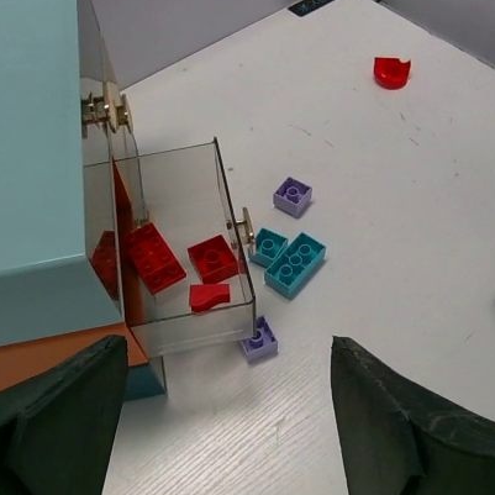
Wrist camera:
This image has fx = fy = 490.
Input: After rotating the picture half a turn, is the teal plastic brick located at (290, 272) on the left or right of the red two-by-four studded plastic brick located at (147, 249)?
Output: left
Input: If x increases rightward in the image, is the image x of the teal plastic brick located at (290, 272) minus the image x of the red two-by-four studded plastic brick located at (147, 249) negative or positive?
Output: positive
